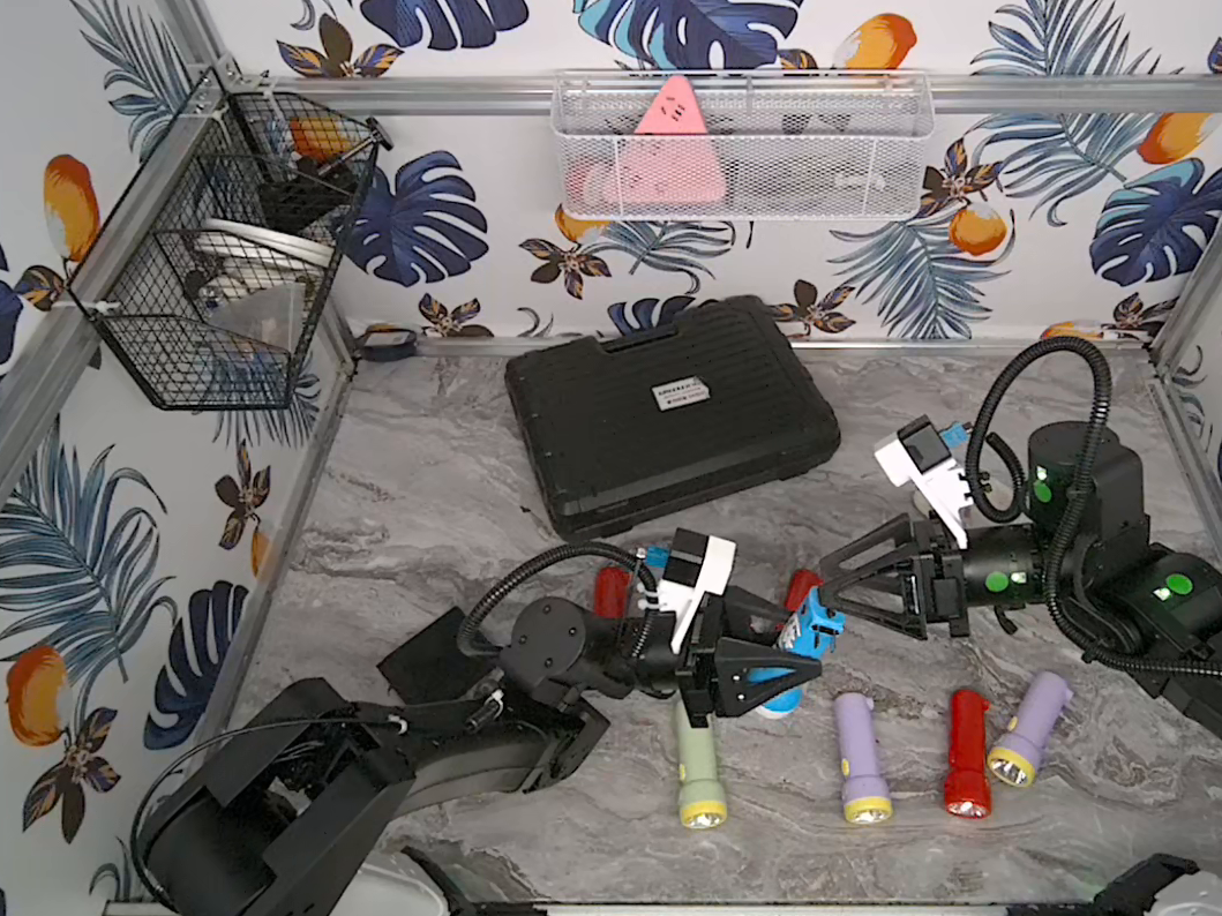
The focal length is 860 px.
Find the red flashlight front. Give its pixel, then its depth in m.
(969, 794), 0.829 m
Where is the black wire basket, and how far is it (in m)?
(204, 290), 0.853 m
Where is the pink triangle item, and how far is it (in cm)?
(671, 160), 91.2 cm
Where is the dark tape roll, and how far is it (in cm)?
(389, 343), 123.8 cm
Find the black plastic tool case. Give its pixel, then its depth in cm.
(626, 426), 106.8 cm
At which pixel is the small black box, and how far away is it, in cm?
(414, 665), 91.3 cm
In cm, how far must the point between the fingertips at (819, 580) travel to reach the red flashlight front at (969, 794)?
33.6
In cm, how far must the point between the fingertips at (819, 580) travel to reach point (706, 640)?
9.7
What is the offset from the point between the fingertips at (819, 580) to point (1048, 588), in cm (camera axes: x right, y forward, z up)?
14.1, -8.2, 0.8
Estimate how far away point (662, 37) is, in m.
0.920
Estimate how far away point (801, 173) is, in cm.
97.4
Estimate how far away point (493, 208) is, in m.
1.108
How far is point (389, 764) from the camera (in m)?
0.469
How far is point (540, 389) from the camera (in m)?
1.102
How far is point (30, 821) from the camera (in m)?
0.695
